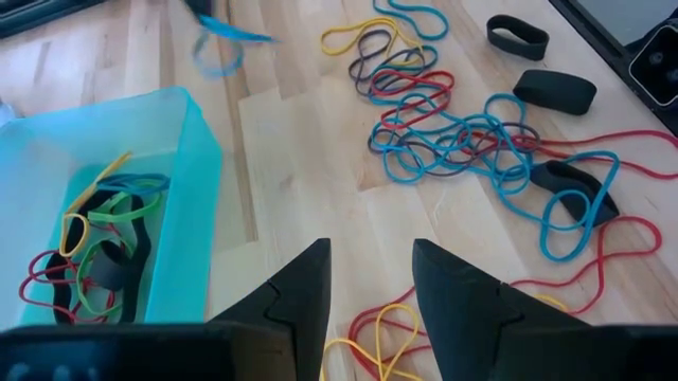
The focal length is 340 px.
Need the left-right offset of the shallow translucent green plastic bin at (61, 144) wrt the fingertips.
Options: 27 centimeters left | 27 centimeters right
-> 27 centimeters left
How far forward must the end effector still travel before its fingertips come level with the shallow translucent green plastic bin?
Options: 22 centimeters | 13 centimeters | 8 centimeters
-> 22 centimeters
